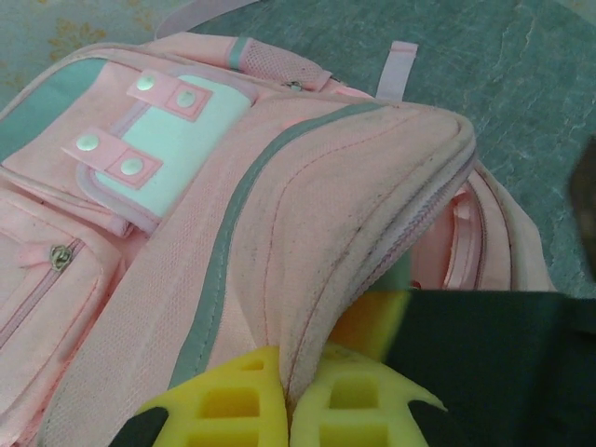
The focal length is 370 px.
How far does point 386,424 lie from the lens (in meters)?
0.058

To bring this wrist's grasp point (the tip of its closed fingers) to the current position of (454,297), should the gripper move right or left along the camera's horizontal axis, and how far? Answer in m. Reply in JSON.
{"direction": "right", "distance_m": 0.038}

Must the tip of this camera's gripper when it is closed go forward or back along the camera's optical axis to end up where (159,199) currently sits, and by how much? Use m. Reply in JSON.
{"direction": "forward", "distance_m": 0.112}

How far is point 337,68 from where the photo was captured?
1.216 ft

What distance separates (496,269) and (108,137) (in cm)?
23.3

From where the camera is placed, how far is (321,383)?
0.229ft

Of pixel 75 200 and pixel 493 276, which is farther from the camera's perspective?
pixel 75 200

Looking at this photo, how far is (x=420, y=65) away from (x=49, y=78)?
32.4cm

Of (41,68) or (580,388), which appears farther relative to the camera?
(41,68)

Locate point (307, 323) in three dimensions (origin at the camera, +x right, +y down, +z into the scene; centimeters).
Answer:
(0.3, 2.0, 7.2)

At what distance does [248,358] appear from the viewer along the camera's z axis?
80 mm

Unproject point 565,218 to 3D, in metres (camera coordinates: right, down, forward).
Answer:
(0.218, -0.005, 0.290)

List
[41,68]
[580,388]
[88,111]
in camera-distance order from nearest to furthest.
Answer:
[580,388], [88,111], [41,68]

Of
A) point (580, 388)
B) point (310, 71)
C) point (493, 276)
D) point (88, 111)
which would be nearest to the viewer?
point (580, 388)

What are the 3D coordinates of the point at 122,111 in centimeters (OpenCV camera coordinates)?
(-11.2, -7.4, 23.9)

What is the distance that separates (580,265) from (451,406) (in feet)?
0.877

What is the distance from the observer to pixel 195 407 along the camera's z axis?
63mm

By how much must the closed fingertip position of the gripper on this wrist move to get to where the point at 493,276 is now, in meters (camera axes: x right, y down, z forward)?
(0.096, -0.009, 0.084)

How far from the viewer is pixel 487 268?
179 millimetres

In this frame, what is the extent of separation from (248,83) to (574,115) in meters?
0.294

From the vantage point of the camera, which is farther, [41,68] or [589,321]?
[41,68]

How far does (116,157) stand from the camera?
0.218 meters

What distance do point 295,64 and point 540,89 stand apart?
0.233 metres

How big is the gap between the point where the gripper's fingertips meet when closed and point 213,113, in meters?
0.180

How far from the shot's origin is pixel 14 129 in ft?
0.806

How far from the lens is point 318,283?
2.93 inches

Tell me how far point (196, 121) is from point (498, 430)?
0.700ft
